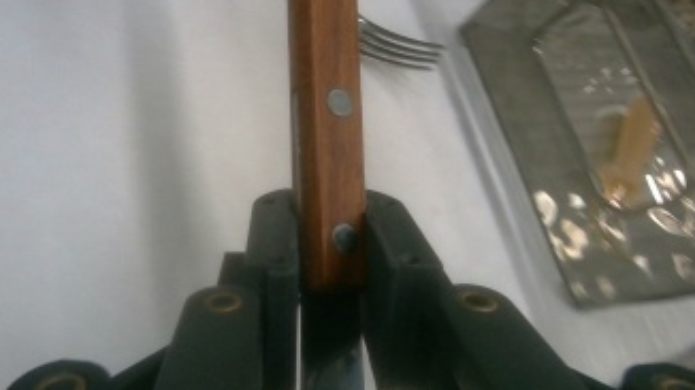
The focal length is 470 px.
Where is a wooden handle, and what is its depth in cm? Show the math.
Pixel: (325, 94)
Endpoints: (293, 117), (362, 114)
Apparent size = √((362 − 293)² + (117 − 114)²) = 69 px
True size ≈ 1.3 cm
Distance = focal length × true size / apparent size = 470 × 1.3 / 69 = 8.9 cm
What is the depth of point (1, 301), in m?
0.12
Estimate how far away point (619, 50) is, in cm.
17.0
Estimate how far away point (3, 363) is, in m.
0.12
